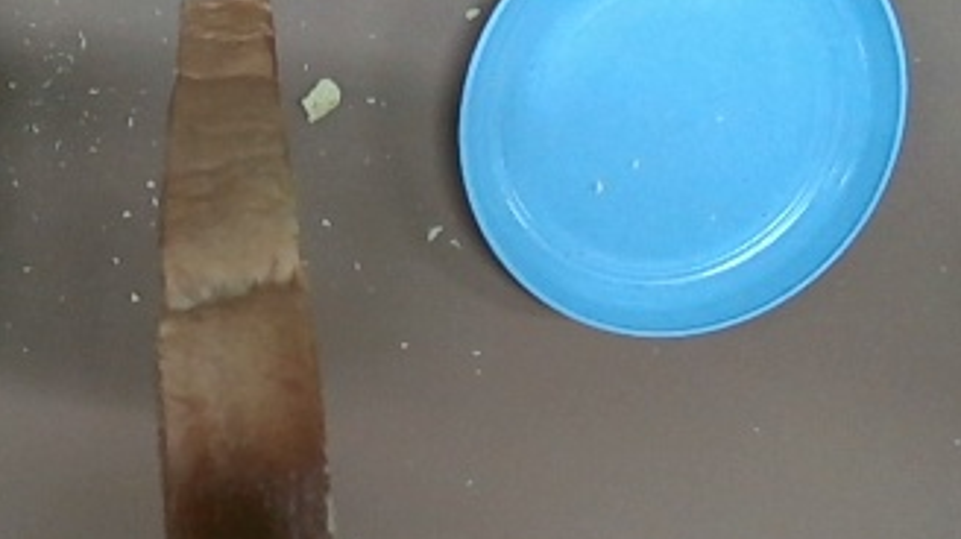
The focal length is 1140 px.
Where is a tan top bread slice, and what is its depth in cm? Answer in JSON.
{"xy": [241, 391], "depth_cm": 13.0}
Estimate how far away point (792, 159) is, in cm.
51.4
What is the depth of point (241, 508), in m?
0.128
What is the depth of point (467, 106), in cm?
48.6
